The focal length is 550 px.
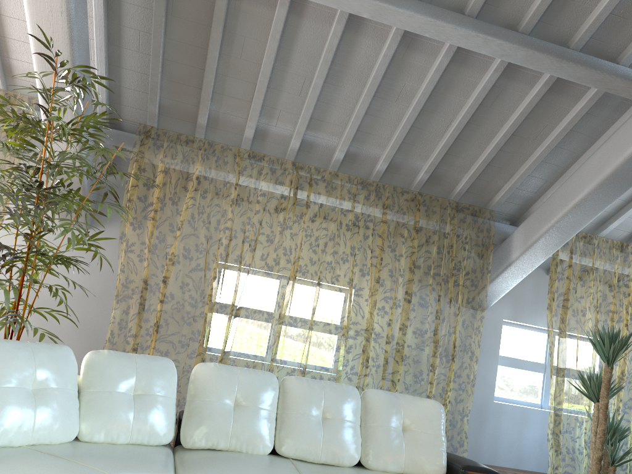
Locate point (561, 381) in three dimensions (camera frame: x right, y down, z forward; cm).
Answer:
(916, 539, 2039)

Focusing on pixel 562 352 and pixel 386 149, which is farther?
pixel 562 352

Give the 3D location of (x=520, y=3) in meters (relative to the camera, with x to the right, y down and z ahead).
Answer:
(1.44, -1.64, 3.84)

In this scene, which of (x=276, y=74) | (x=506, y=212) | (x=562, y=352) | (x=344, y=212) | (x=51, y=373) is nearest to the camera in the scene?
(x=51, y=373)

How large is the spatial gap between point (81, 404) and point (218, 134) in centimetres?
304

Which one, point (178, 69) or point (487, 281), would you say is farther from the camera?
point (487, 281)

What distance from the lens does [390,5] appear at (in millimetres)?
3648

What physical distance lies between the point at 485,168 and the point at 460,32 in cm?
173

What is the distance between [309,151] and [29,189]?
8.27 feet

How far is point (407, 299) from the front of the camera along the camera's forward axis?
1490 cm

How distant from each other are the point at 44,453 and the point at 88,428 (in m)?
0.28

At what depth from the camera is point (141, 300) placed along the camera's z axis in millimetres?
14804

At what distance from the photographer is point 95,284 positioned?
211 inches

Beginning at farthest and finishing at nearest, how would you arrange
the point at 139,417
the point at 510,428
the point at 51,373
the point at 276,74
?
the point at 510,428, the point at 276,74, the point at 139,417, the point at 51,373

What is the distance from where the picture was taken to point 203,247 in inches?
428

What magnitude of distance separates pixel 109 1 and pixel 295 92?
5.08ft

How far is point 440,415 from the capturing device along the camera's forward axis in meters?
3.09

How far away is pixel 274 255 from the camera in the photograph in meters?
10.8

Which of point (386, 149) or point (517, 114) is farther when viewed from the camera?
point (386, 149)

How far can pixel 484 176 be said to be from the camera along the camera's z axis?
5.28 meters

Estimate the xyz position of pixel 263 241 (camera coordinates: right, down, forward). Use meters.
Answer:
(-1.05, 0.09, 11.00)

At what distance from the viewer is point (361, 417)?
10.0 ft
